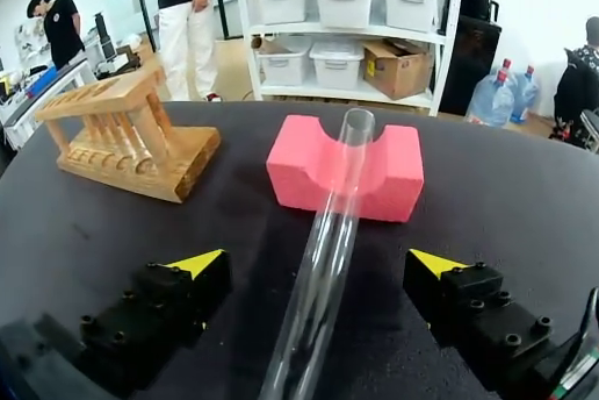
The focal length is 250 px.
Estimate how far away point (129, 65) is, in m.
2.613
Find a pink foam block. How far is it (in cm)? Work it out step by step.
Position in the image: (397, 177)
Opposite edges: (267, 160), (423, 176)
Span in the image = sqrt((423 - 267)^2 + (176 - 160)^2) = 157 px
Actual span ≈ 7.8 cm
Depth = focal length * actual span / span in the image = 250 * 7.8 / 157 = 12.4 cm
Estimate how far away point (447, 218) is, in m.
0.139
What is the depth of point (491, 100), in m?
1.095
